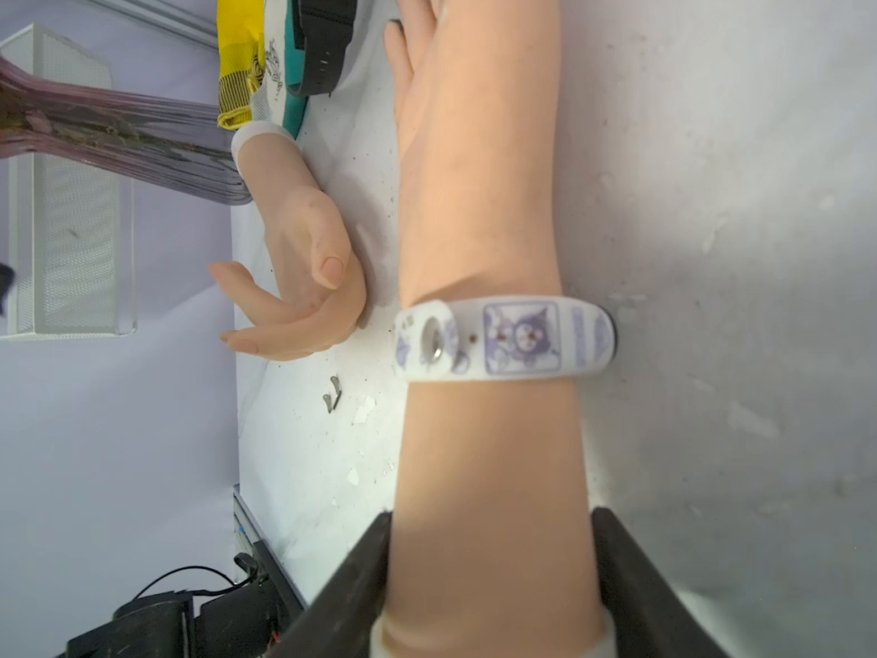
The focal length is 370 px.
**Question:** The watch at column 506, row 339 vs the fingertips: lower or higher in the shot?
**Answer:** higher

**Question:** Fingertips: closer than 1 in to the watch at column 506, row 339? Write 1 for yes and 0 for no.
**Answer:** 0

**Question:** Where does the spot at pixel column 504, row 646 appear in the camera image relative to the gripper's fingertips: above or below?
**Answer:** below

